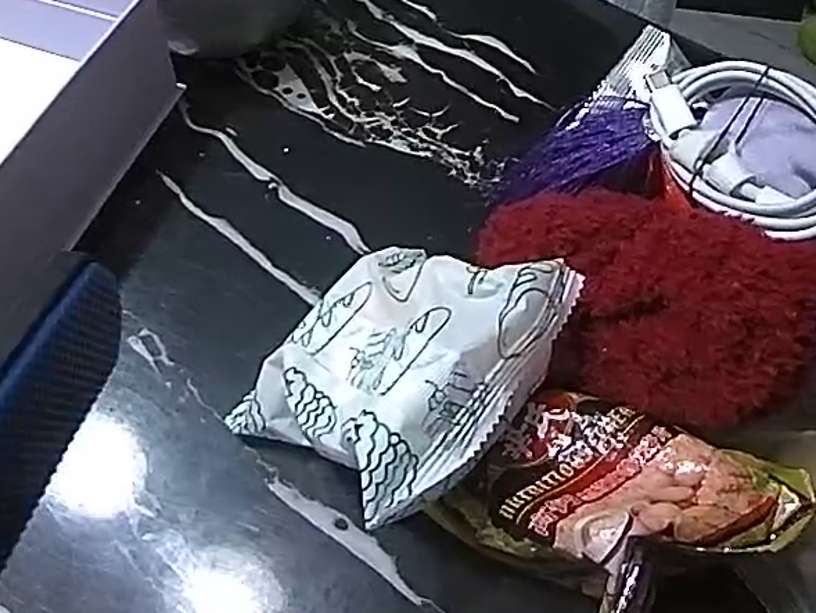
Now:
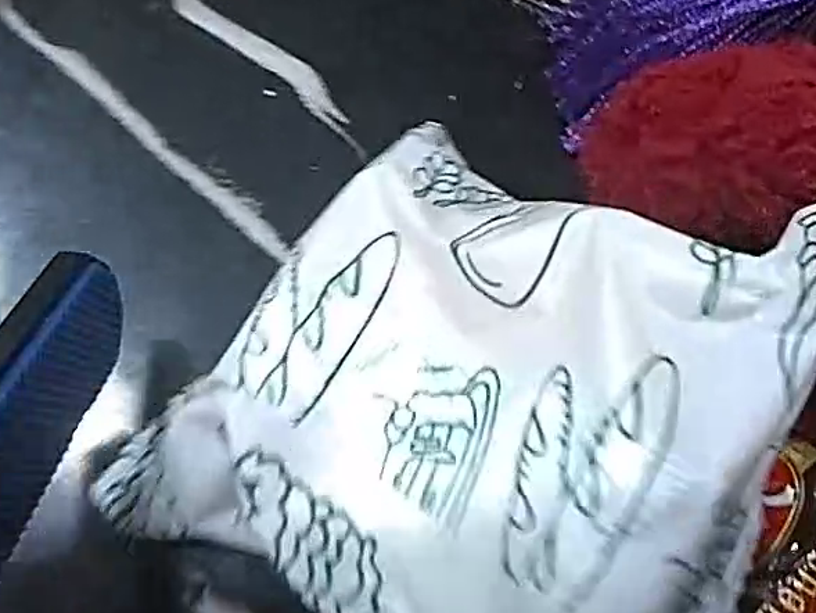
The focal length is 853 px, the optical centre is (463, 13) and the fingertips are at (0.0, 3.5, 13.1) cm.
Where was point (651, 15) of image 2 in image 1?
[534, 183]
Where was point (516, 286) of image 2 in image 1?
[405, 291]
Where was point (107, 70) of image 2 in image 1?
[241, 230]
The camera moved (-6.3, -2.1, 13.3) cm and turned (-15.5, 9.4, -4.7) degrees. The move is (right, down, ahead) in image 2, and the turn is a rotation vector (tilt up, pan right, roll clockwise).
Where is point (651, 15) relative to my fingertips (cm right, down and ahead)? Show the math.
Same point in image 1: (534, 183)
Lens distortion: small
With the camera's turn undone = (534, 183) rotated by (15.5, -9.4, 4.7) degrees = (389, -51)
Disparity in x = 389 - 651 = -262 px
Pixels from centre = 389 - 463 = -74 px
Depth = (focal length * move right - pixels from centre * move ahead) / disparity = (853 * (-6.3) - (-74) * 13.3) / (-262) = (-5373.9 - (-984.2)) / (-262) = -4389.7 / (-262) = 16.8 cm
Right of the camera = (x - centre x) * depth / focal length = (651 - 463) * 16.8 / 853 = 3.7 cm
Down from the camera = (y - centre y) * depth / focal length = (15 - 13) * 16.8 / 853 = 0.0 cm
Offset = (right, down, depth) - fingertips = (3.7, 0.0, 16.8) - (0.0, 3.5, 13.1) = (3.7, -3.5, 3.7) cm
Is that point where the fingertips would close? no
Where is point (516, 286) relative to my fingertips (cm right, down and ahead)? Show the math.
Same point in image 1: (405, 291)
Lens distortion: small
With the camera's turn undone = (405, 291) rotated by (15.5, -9.4, 4.7) degrees = (254, 44)
Disparity in x = 254 - 516 = -262 px
Pixels from centre = 254 - 463 = -209 px
Depth = (focal length * move right - pixels from centre * move ahead) / disparity = (853 * (-6.3) - (-209) * 13.3) / (-262) = (-5373.9 - (-2779.7)) / (-262) = -2594.2 / (-262) = 9.9 cm
Right of the camera = (x - centre x) * depth / focal length = (516 - 463) * 9.9 / 853 = 0.6 cm
Down from the camera = (y - centre y) * depth / focal length = (286 - 13) * 9.9 / 853 = 3.2 cm
Offset = (right, down, depth) - fingertips = (0.6, 3.2, 9.9) - (0.0, 3.5, 13.1) = (0.6, -0.3, -3.2) cm
Is that point where the fingertips would close? maybe
